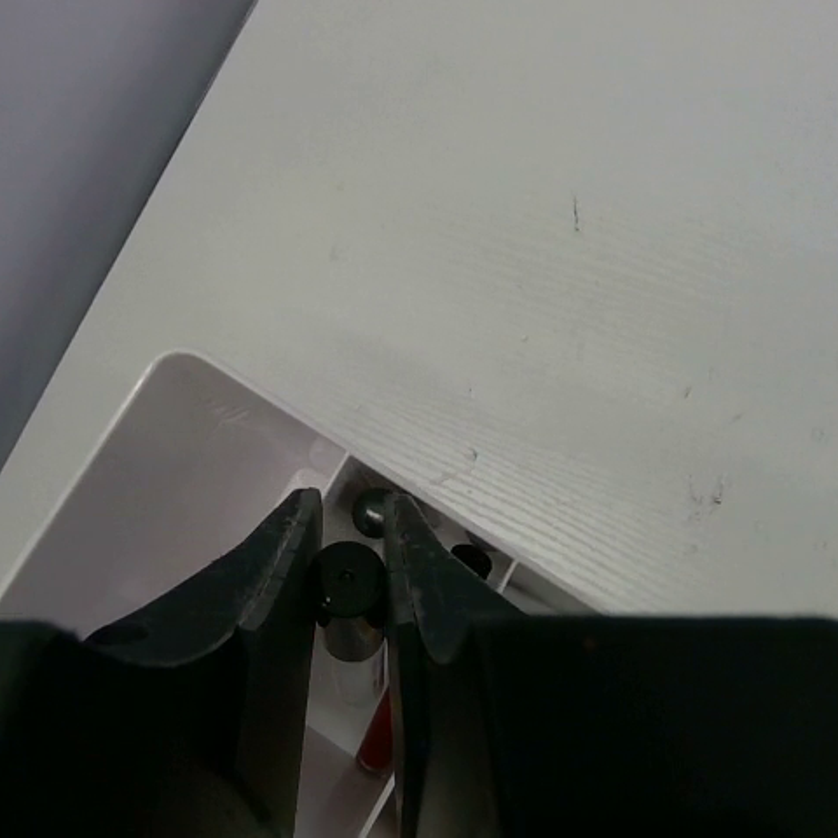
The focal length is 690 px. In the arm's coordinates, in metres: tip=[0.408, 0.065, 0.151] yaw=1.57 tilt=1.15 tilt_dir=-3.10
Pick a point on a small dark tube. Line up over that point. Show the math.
Small dark tube: pixel (346, 589)
Going straight down, the gripper lands at: (369, 523)
Gap right in the picture ~ 0.002 m
Gap up in the picture ~ -0.018 m
Picture right, in the arm's axes = (cos(yaw), sin(yaw)) = (cos(1.57), sin(1.57)) = (0.001, 1.000)
Picture up, in the arm's axes = (-sin(yaw), cos(yaw)) = (-1.000, 0.001)
Move = gap right * picture right + gap up * picture up = 0.002 * (0.001, 1.000) + (-0.018) * (-1.000, 0.001) = (0.018, 0.002) m
New position = tip + move = (0.408, 0.065) + (0.018, 0.002) = (0.426, 0.067) m
Distance to move = sqrt(0.018**2 + 0.002**2) = 0.018 m
Lined up to begin with (within 0.02 m)? 0.018 < 0.02, so yes
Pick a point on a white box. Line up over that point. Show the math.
White box: pixel (196, 463)
Going straight down, the gripper lands at: (369, 523)
Gap right in the picture ~ -0.053 m
Gap up in the picture ~ 0.020 m
Picture right, in the arm's axes = (cos(yaw), sin(yaw)) = (cos(1.57), sin(1.57)) = (0.001, 1.000)
Picture up, in the arm's axes = (-sin(yaw), cos(yaw)) = (-1.000, 0.001)
Move = gap right * picture right + gap up * picture up = -0.053 * (0.001, 1.000) + 0.020 * (-1.000, 0.001) = (-0.020, -0.053) m
New position = tip + move = (0.408, 0.065) + (-0.020, -0.053) = (0.388, 0.012) m
Distance to move = sqrt((-0.020)**2 + (-0.053)**2) = 0.057 m
Lined up to begin with (within 0.02 m)? 0.057 >= 0.02, so no
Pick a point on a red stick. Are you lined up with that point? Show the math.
Red stick: pixel (374, 734)
Going straight down, the gripper lands at: (369, 523)
Gap right in the picture ~ -0.008 m
Gap up in the picture ~ -0.062 m
Picture right, in the arm's axes = (cos(yaw), sin(yaw)) = (cos(1.57), sin(1.57)) = (0.001, 1.000)
Picture up, in the arm's axes = (-sin(yaw), cos(yaw)) = (-1.000, 0.001)
Move = gap right * picture right + gap up * picture up = -0.008 * (0.001, 1.000) + (-0.062) * (-1.000, 0.001) = (0.062, -0.008) m
New position = tip + move = (0.408, 0.065) + (0.062, -0.008) = (0.470, 0.057) m
Distance to move = sqrt(0.062**2 + (-0.008)**2) = 0.063 m
Lined up (within 0.02 m)? 0.063 >= 0.02, so no
